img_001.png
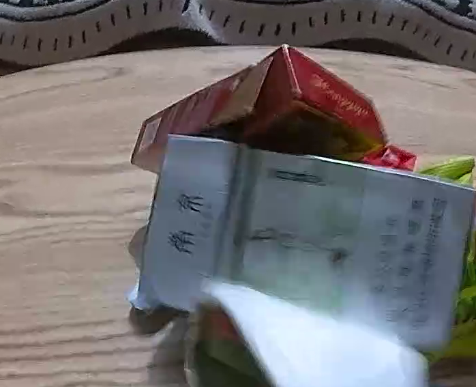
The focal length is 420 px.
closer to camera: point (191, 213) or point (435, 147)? Point (191, 213).
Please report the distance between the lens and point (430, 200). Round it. 0.12 meters.
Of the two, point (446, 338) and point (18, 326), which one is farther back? Point (18, 326).
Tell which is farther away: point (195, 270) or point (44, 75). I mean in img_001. Point (44, 75).
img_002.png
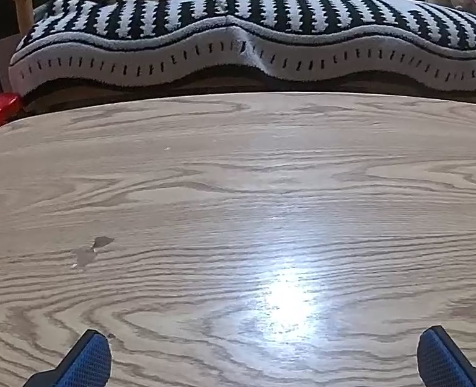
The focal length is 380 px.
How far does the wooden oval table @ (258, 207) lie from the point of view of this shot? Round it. 0.35 meters.
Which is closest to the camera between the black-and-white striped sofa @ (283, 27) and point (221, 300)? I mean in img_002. Point (221, 300).
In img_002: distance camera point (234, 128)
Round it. 0.46 meters.
